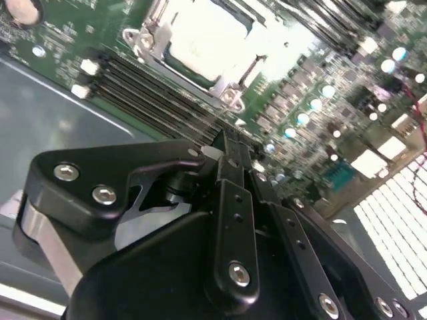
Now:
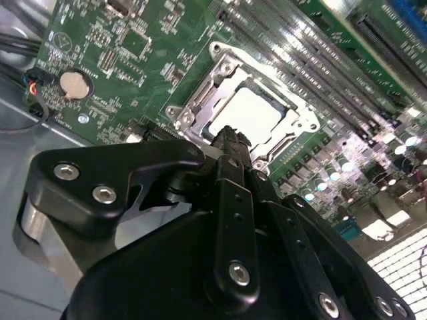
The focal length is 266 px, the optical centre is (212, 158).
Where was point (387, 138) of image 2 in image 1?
[368, 45]
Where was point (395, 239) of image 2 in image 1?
[390, 173]
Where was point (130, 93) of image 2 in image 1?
[83, 16]
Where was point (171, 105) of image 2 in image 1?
[129, 28]
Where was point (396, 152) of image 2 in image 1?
[383, 69]
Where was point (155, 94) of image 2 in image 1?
[109, 15]
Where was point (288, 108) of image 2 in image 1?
[254, 20]
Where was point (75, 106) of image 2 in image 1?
[28, 36]
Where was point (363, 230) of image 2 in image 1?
[353, 164]
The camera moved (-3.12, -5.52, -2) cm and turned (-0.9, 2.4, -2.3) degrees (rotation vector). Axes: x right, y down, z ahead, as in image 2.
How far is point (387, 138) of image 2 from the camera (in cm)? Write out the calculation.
In image 1: (368, 45)
Lens distortion: small
Corrected for the turn = (368, 45) rotated by (0.9, -2.4, 2.3) degrees = (359, 49)
Disparity in y = 49 − 138 = -89 px
Pixels from centre = 49 − 158 = -109 px
Depth = (focal length × move down − pixels from centre × move ahead) / disparity = (266 × (-5.52) − (-109) × (-2)) / (-89) = (-1468.32 − 218) / (-89) = -1686.32 / (-89) = 18.9 cm
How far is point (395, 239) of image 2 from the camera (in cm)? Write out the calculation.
In image 1: (390, 173)
Lens distortion: small
Corrected for the turn = (390, 173) rotated by (0.9, -2.4, 2.3) degrees = (374, 175)
Disparity in y = 175 − 239 = -64 px
Pixels from centre = 175 − 158 = 17 px
Depth = (focal length × move down − pixels from centre × move ahead) / disparity = (266 × (-5.52) − 17 × (-2)) / (-64) = (-1468.32 − (-34)) / (-64) = -1434.32 / (-64) = 22.4 cm
